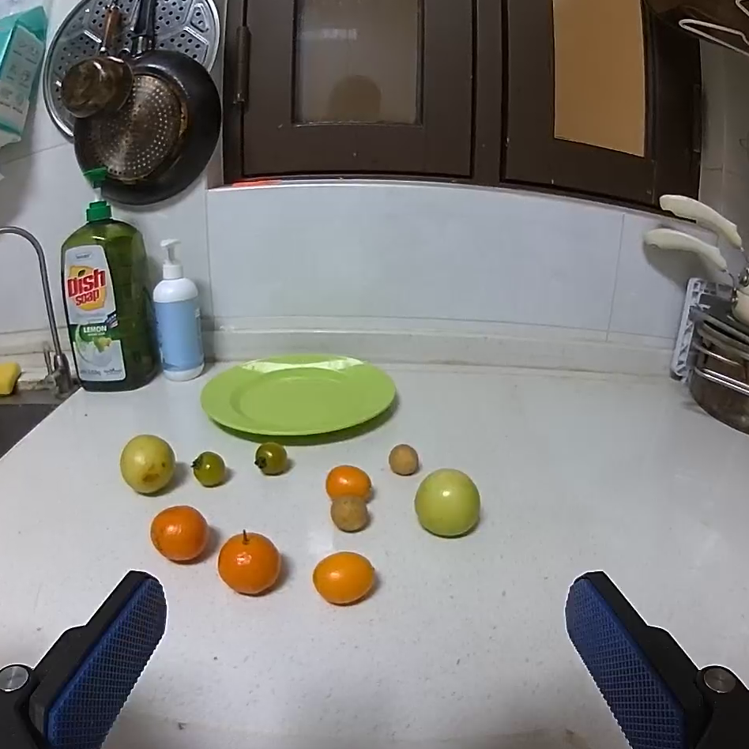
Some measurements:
Question: A vertical line sweeps across the photo from right to left. Which does it reach last, the yellow-green fruit at (146, 461) or the green apple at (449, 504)?
Answer: The yellow-green fruit

Question: Tap the green apple on its right side, camera view. Does the green apple end up farther or closer, relative to the yellow-green fruit at (146, 461)?
Answer: Closer

